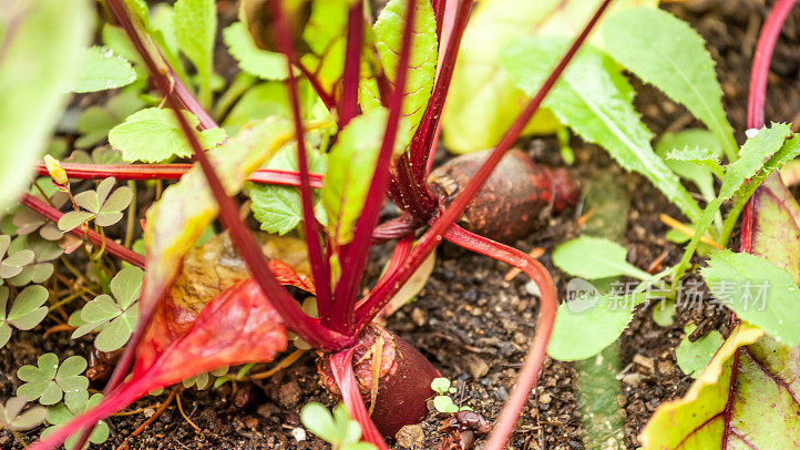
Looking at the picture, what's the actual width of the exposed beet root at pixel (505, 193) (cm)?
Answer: 4.0 cm
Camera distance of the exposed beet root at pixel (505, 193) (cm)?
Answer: 43.5 cm
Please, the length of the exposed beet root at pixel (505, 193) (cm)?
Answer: 6.4 cm
